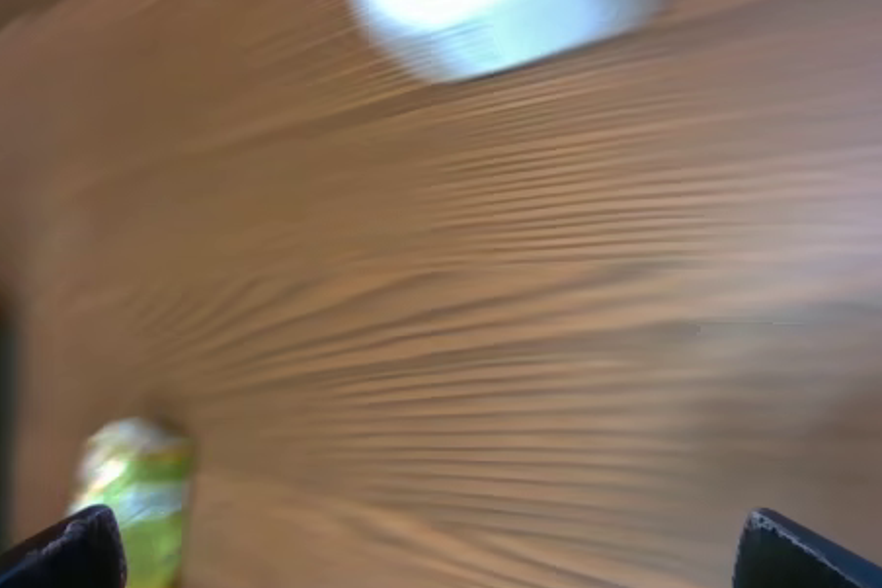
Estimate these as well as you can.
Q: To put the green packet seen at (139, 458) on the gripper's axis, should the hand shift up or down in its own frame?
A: Down
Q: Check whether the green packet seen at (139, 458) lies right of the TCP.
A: No
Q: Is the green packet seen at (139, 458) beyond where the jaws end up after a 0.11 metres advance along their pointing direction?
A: Yes
